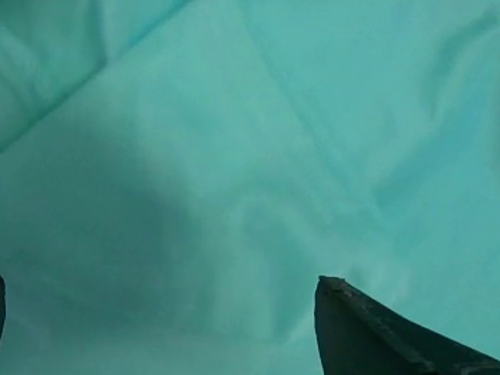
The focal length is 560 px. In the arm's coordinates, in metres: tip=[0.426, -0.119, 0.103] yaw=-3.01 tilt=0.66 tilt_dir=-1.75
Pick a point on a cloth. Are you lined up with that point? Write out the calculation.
Cloth: at (280, 85)
Going straight down, the gripper lands at: (116, 211)
Gap right in the picture ≈ 0.069 m
Gap up in the picture ≈ 0.050 m
Picture right, in the arm's axes = (cos(yaw), sin(yaw)) = (cos(-3.01), sin(-3.01)) = (-0.991, -0.131)
Picture up, in the arm's axes = (-sin(yaw), cos(yaw)) = (0.131, -0.991)
Move = gap right · picture right + gap up · picture up = 0.069 · (-0.991, -0.131) + 0.050 · (0.131, -0.991) = (-0.062, -0.059) m
New position = tip + move = (0.426, -0.119) + (-0.062, -0.059) = (0.364, -0.178) m
Distance to move = √((-0.062)² + (-0.059)²) = 0.086 m
Lined up (within 0.02 m)? 0.086 ≥ 0.02, so no
